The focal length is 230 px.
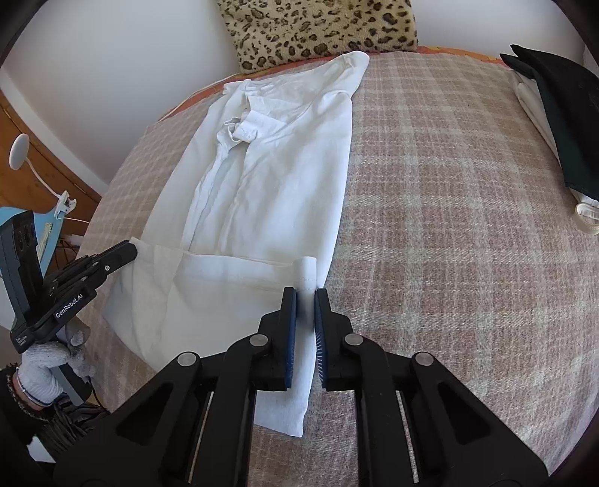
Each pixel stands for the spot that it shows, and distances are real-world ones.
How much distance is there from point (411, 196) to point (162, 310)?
200 mm

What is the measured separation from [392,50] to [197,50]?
19.04 inches

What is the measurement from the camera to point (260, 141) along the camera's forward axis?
0.207 meters

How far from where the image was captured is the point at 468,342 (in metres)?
0.089

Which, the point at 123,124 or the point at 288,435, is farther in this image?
the point at 123,124

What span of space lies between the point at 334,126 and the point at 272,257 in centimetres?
12.2

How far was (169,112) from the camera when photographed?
0.499 meters

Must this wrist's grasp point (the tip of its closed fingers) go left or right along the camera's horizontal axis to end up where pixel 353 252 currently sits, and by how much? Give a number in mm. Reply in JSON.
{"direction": "right", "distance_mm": 30}

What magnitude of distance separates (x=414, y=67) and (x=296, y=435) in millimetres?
391

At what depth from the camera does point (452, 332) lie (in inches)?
3.73

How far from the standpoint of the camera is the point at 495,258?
10.2cm

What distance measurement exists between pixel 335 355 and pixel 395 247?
7.9 centimetres

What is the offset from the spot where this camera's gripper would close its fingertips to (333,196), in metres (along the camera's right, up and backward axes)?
(0.021, 0.064, -0.021)

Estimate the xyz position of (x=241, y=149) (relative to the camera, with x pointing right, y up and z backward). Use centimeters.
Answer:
(-5.8, 8.6, -21.2)

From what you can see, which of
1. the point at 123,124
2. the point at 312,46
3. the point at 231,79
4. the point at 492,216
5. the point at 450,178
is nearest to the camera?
the point at 492,216

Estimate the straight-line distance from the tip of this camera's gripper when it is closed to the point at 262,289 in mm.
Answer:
24

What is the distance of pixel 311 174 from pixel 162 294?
148mm

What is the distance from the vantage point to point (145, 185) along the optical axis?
0.913 ft

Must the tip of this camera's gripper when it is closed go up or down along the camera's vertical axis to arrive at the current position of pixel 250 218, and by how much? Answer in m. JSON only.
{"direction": "up", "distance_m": 0.050}

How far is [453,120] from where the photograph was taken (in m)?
0.156

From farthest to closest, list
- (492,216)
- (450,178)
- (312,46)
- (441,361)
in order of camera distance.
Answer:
(312,46)
(450,178)
(492,216)
(441,361)

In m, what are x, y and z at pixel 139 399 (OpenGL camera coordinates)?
(-0.047, -0.047, -0.043)

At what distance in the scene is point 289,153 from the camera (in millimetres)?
182

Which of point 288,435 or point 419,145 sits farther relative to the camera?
point 419,145

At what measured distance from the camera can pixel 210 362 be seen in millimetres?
68

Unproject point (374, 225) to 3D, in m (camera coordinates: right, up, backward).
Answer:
(0.046, 0.007, -0.139)

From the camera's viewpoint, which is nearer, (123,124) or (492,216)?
(492,216)
